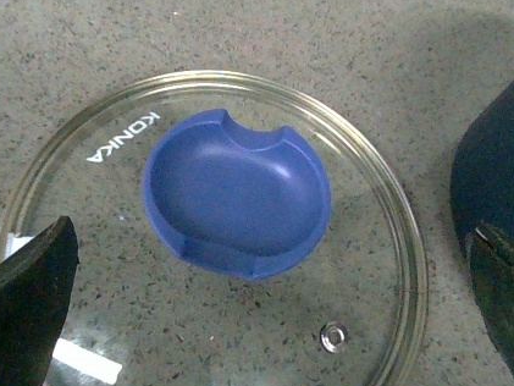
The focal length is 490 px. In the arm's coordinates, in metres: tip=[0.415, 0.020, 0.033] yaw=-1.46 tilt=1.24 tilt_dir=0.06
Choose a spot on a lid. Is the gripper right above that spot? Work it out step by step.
Lid: at (167, 340)
Spot straight below the gripper: (203, 365)
Offset right in the image ≈ -0.012 m
Offset up in the image ≈ 0.007 m
Image right, in the arm's axes = (cos(yaw), sin(yaw)) = (cos(-1.46), sin(-1.46)) = (0.111, -0.994)
Image up, in the arm's axes = (-sin(yaw), cos(yaw)) = (0.994, 0.111)
Move = offset right · image right + offset up · image up = -0.012 · (0.111, -0.994) + 0.007 · (0.994, 0.111) = (0.006, 0.013) m
Goal = tip + move = (0.415, 0.020) + (0.006, 0.013) = (0.421, 0.033) m
Length of the move = √(0.006² + 0.013²) = 0.014 m
Lined up (within 0.02 m)? 0.014 < 0.02, so yes
